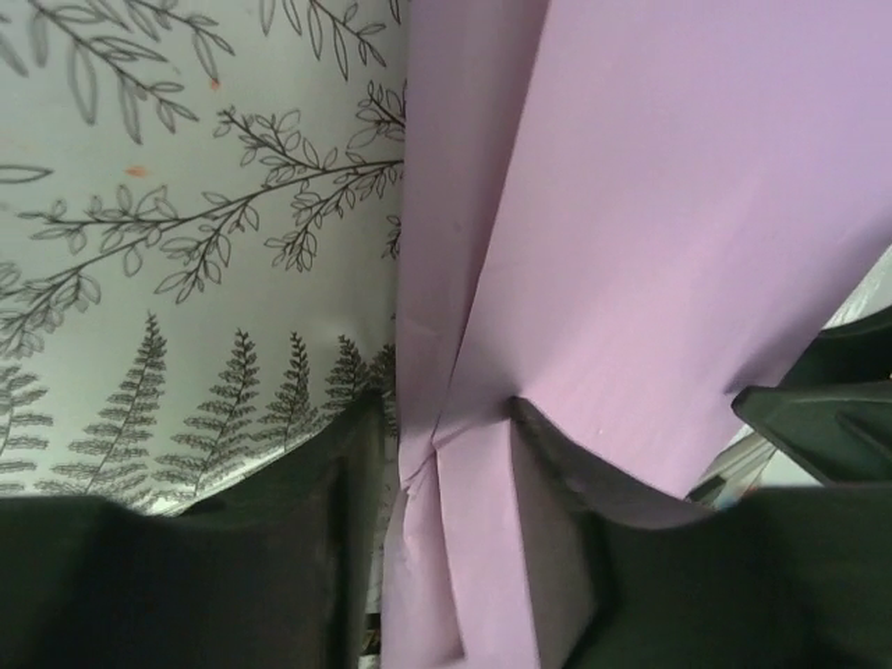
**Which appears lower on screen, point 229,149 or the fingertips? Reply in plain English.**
The fingertips are lower in the 2D image.

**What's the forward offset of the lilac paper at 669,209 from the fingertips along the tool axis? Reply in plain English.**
The axial distance from the jaws to the lilac paper at 669,209 is 1.5 in.

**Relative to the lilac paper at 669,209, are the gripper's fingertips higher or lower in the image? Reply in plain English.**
The gripper's fingertips are lower in the image.

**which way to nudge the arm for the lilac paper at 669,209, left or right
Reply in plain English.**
For alignment with the lilac paper at 669,209, the direction of travel is right.

